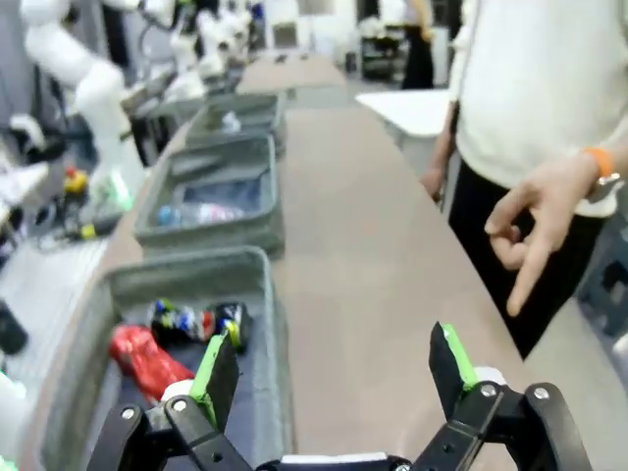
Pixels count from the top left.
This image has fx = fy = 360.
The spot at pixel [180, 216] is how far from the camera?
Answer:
0.557 m
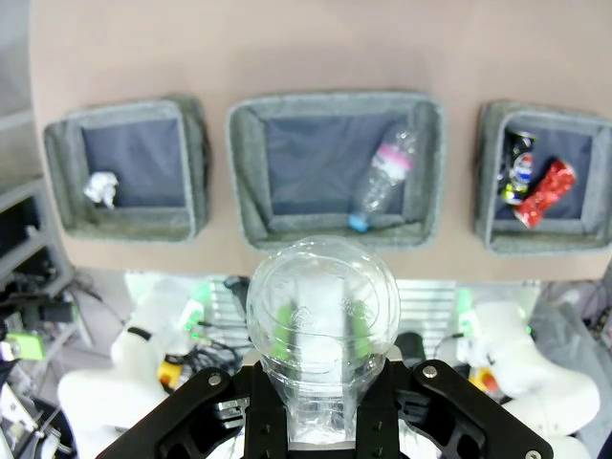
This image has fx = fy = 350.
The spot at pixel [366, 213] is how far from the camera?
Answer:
0.515 m
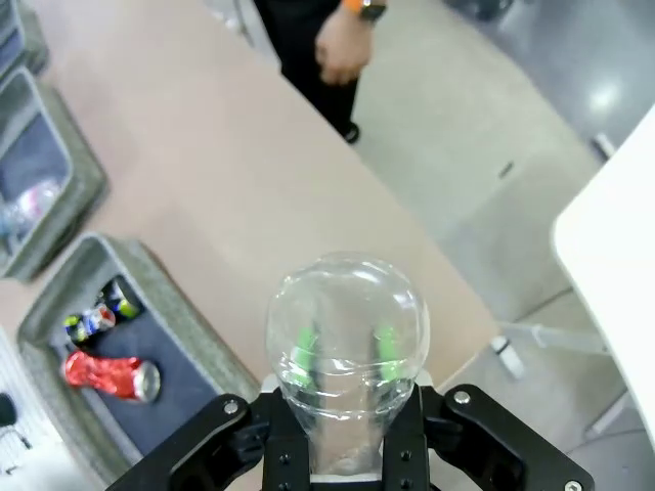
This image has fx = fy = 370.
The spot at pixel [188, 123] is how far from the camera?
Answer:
0.497 m
